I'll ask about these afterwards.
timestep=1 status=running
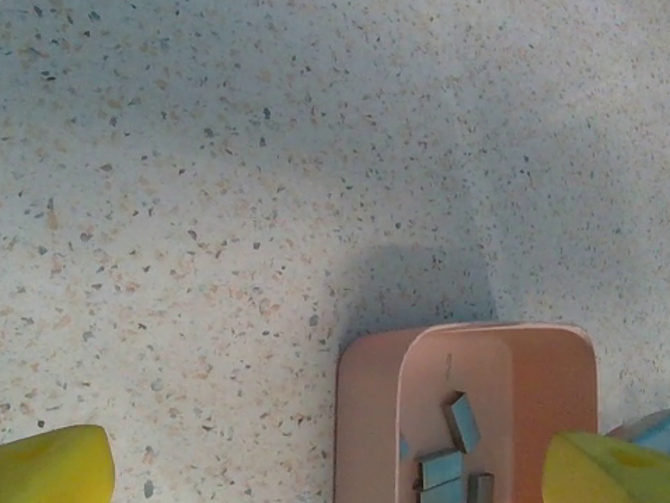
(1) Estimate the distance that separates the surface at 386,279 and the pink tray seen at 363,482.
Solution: 0.088 m.
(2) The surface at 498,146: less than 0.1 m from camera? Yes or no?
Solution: No.
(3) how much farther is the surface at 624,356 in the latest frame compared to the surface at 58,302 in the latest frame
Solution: 0.205 m.
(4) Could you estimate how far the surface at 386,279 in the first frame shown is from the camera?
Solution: 0.245 m.
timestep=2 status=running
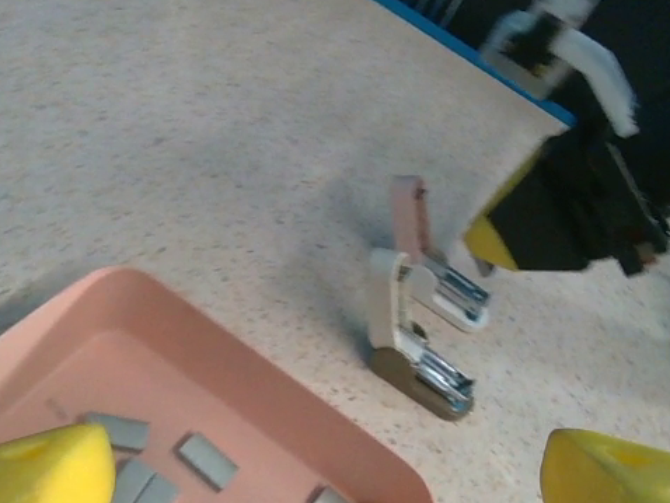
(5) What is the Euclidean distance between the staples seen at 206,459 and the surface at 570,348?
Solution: 0.268 m.
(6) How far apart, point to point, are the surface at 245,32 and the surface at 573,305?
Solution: 0.359 m.
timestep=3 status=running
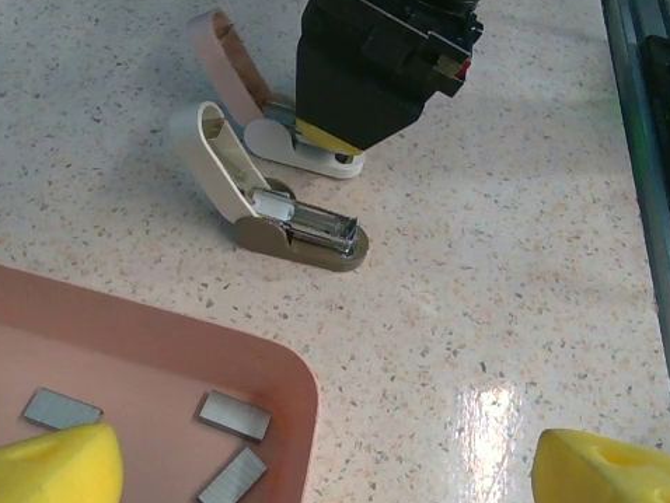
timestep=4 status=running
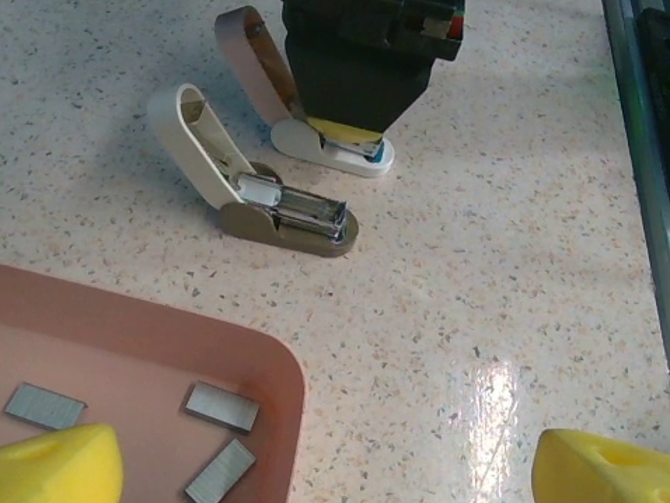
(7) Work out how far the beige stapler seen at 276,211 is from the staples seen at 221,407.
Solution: 0.091 m.
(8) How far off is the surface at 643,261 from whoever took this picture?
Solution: 0.300 m.
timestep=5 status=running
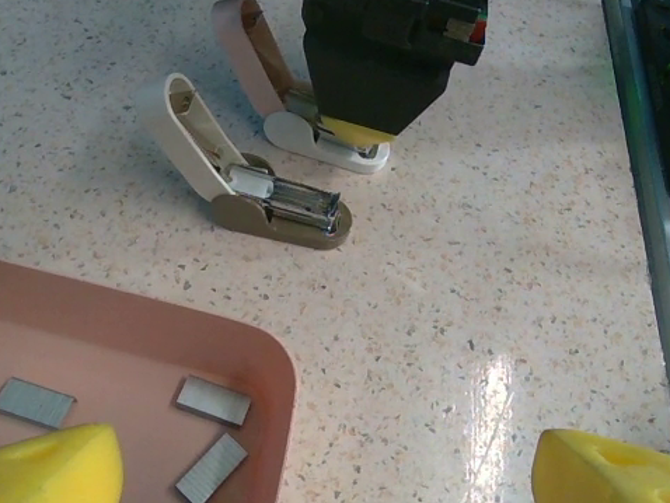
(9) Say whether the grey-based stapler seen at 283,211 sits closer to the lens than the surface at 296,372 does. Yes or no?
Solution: No.
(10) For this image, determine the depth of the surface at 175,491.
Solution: 0.193 m.
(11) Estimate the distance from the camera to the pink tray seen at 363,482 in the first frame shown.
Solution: 0.194 m.
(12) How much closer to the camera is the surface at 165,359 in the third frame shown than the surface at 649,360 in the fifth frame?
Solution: 0.046 m.
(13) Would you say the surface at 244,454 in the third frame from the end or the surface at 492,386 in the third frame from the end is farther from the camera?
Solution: The surface at 492,386 in the third frame from the end.
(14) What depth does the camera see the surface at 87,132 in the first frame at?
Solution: 0.172 m.
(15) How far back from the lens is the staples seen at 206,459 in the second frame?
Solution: 0.236 m.
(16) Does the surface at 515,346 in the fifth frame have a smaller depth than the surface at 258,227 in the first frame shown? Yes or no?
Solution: No.
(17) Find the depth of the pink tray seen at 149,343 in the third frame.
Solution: 0.210 m.
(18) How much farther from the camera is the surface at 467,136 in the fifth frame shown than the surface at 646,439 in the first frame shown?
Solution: 0.162 m.
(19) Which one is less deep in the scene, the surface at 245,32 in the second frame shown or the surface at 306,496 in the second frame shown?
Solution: The surface at 306,496 in the second frame shown.
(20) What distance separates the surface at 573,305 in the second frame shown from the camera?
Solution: 0.417 m.
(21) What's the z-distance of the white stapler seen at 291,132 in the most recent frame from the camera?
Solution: 0.281 m.
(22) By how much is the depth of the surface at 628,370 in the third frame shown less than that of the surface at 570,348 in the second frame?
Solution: 0.114 m.
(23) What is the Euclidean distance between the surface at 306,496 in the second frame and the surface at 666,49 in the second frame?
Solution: 0.608 m.
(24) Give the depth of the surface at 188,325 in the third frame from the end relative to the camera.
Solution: 0.197 m.
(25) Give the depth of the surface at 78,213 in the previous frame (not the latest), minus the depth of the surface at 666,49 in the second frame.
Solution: -0.347 m.
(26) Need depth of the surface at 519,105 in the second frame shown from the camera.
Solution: 0.610 m.
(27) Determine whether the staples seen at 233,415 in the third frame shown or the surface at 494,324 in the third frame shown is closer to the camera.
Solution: The staples seen at 233,415 in the third frame shown.
